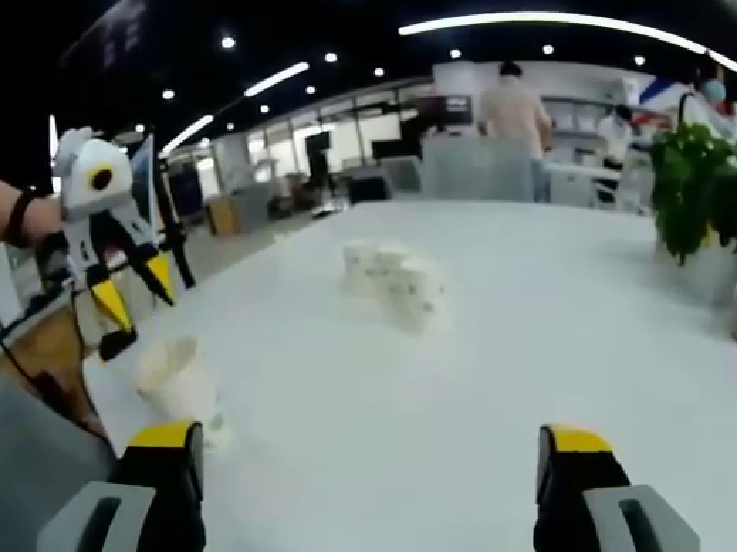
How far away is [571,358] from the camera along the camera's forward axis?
0.265 metres

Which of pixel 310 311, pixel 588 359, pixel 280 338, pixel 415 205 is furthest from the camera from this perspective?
pixel 415 205

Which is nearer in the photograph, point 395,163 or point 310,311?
point 310,311

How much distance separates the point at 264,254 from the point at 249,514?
716 millimetres

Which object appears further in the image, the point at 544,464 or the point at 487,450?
the point at 487,450

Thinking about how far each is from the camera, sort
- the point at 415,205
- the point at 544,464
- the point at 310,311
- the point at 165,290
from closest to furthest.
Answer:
the point at 544,464, the point at 165,290, the point at 310,311, the point at 415,205

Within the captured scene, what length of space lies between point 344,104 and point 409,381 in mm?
6072

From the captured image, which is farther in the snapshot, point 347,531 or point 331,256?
point 331,256

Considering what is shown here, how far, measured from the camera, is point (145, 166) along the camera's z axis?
529 millimetres

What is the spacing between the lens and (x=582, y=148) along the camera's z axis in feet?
10.895

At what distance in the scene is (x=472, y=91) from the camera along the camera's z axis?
3.980 m

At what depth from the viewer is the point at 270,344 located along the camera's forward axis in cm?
38.7

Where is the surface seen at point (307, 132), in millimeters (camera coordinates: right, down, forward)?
(-1212, -2903, 5514)

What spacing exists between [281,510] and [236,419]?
121mm

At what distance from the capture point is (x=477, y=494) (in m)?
0.161

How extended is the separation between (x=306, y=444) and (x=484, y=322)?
25.6 centimetres

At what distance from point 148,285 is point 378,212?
92.6cm

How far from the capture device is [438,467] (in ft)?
0.625

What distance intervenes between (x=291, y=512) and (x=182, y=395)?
0.394 ft

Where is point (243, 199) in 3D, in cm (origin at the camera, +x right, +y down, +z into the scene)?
(-221.2, -139.4, 494.5)

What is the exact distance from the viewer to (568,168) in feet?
7.086

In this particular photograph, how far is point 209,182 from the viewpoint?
5272 millimetres

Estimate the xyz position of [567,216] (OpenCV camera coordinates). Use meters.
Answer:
(0.610, -0.194, 0.773)
